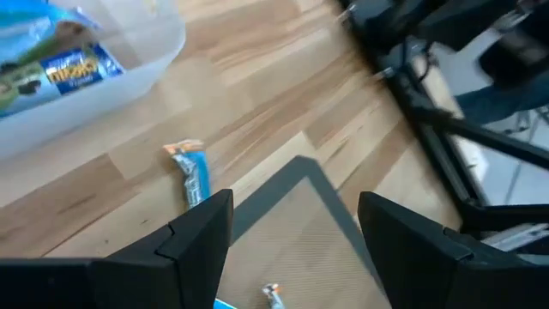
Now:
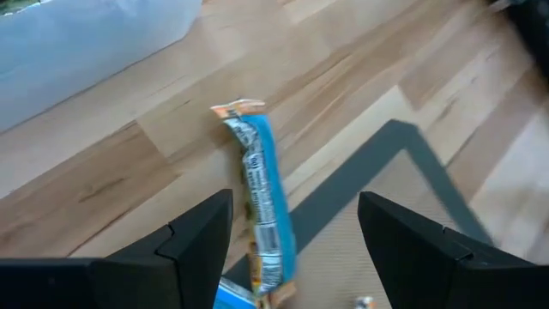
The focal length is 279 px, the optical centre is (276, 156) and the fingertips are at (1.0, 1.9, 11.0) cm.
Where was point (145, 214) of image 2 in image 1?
[110, 221]
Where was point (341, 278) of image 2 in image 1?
[256, 271]
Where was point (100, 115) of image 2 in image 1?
[80, 149]
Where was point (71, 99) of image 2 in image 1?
[58, 137]
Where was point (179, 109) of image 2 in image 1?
[139, 146]
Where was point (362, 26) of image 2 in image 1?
[279, 87]
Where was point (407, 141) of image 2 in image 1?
[308, 171]
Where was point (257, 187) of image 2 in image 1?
[194, 202]
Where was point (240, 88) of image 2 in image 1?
[186, 131]
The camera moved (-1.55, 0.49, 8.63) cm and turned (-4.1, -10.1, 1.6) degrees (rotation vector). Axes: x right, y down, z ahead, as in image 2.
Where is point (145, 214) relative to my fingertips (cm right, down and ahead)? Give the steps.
In image 1: (110, 221)
Lens distortion: small
Without the rotation = (110, 221) rotated by (4.1, 10.1, -1.6) degrees = (174, 199)
Disparity in x = 174 - 145 = 29 px
Pixels from centre = 174 - 276 = -102 px
Depth = (focal length * move right - pixels from centre * move ahead) / disparity = (279 * (-1.55) - (-102) * 8.63) / 29 = (-432.45 - (-880.26)) / 29 = 447.81 / 29 = 15.4 cm
Right of the camera = (x - centre x) * depth / focal length = (145 - 276) * 15.4 / 279 = -7.2 cm
Down from the camera = (y - centre y) * depth / focal length = (214 - 156) * 15.4 / 279 = 3.2 cm
From the fingertips = (right, down, depth) - fingertips = (-7.2, 3.2, 15.4) - (1.0, 1.9, 11.0) = (-8.2, 1.3, 4.4) cm
Between the fingers? no
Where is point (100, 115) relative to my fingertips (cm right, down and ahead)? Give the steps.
In image 1: (80, 149)
Lens distortion: small
Without the rotation = (80, 149) rotated by (4.1, 10.1, -1.6) degrees = (145, 135)
Disparity in x = 145 - 100 = 45 px
Pixels from centre = 145 - 276 = -131 px
Depth = (focal length * move right - pixels from centre * move ahead) / disparity = (279 * (-1.55) - (-131) * 8.63) / 45 = (-432.45 - (-1130.53)) / 45 = 698.08 / 45 = 15.5 cm
Right of the camera = (x - centre x) * depth / focal length = (100 - 276) * 15.5 / 279 = -9.8 cm
Down from the camera = (y - centre y) * depth / focal length = (115 - 156) * 15.5 / 279 = -2.3 cm
From the fingertips = (right, down, depth) - fingertips = (-9.8, -2.3, 15.5) - (1.0, 1.9, 11.0) = (-10.8, -4.2, 4.5) cm
Between the fingers? no
